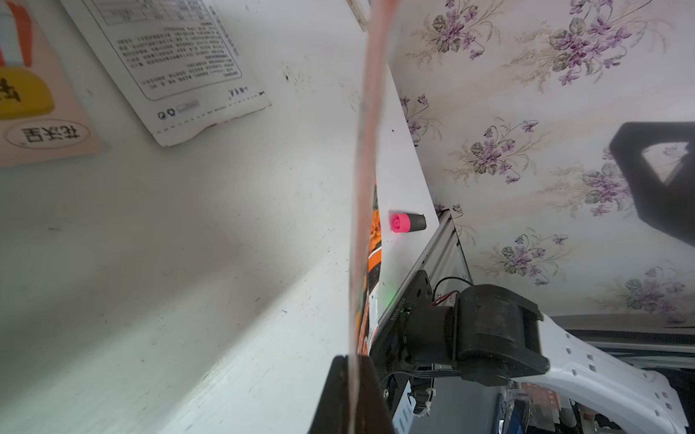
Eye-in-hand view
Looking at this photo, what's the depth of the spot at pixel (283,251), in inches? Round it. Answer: 10 in.
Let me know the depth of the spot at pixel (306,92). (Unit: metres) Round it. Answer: 0.31 m.
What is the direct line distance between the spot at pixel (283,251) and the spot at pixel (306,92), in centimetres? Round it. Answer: 17 cm.
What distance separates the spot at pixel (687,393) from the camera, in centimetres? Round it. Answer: 31 cm.
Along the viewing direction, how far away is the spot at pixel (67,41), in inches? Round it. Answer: 6 in.
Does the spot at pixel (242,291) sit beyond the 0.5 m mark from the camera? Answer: Nope.
